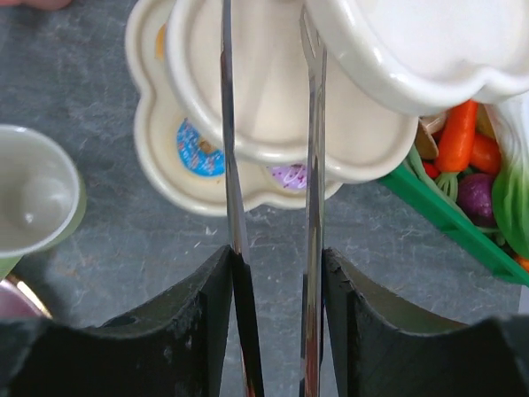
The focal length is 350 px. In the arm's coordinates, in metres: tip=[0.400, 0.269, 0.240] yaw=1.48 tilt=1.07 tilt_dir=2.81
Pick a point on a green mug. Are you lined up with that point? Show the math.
Green mug: at (42, 186)
Where the gripper would land if lowered straight down: (190, 259)
Error right in the image ≈ -0.131 m
Error up in the image ≈ 0.063 m
Image right, in the arm's axes = (cos(yaw), sin(yaw)) = (cos(1.48), sin(1.48)) = (0.091, 0.996)
Image up, in the arm's axes = (-sin(yaw), cos(yaw)) = (-0.996, 0.091)
Move = error right * image right + error up * image up = -0.131 * (0.091, 0.996) + 0.063 * (-0.996, 0.091) = (-0.075, -0.125) m
Target = tip + move = (0.400, 0.269) + (-0.075, -0.125) = (0.325, 0.144) m
Length of the move = sqrt((-0.075)^2 + (-0.125)^2) = 0.146 m
Lined up (within 0.02 m)? 0.146 >= 0.02, so no
